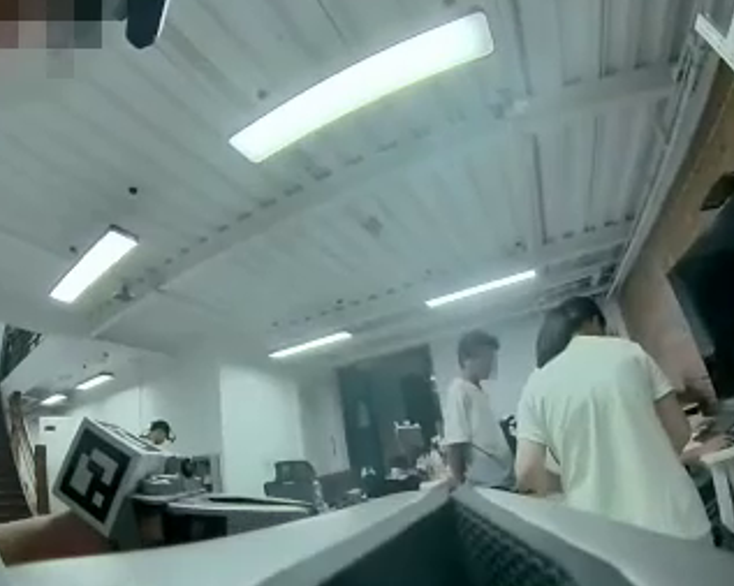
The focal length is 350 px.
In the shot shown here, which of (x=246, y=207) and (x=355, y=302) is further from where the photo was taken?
(x=355, y=302)

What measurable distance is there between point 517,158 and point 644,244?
1.753 metres

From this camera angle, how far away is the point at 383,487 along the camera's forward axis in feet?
8.361

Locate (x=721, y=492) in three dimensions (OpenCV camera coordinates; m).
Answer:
(1.520, 0.895, 0.899)

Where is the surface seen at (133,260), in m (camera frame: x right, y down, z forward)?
(-2.020, -0.292, 2.906)

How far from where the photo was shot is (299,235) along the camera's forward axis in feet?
9.700

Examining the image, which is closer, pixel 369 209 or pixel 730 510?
pixel 730 510

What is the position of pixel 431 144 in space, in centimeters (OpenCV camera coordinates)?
(35.9, -89.5, 200.7)

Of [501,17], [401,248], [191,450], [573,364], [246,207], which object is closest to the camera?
[573,364]

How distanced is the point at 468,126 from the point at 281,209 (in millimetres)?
1366

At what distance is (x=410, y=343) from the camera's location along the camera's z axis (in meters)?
4.591

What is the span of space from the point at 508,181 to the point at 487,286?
1176 millimetres

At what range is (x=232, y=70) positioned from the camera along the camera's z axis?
161.3 centimetres

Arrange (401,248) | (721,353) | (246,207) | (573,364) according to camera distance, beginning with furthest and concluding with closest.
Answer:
(401,248), (246,207), (721,353), (573,364)

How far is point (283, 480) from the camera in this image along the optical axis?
248.6cm

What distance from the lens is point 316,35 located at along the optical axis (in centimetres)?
149.1

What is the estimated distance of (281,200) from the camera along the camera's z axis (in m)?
2.514

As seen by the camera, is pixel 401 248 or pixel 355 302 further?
pixel 355 302

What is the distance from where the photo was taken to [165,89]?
1.642 m

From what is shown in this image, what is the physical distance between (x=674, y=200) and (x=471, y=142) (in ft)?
5.459

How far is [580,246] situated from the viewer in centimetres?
324.7

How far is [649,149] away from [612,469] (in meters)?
2.735

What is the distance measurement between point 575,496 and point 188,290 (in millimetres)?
3645
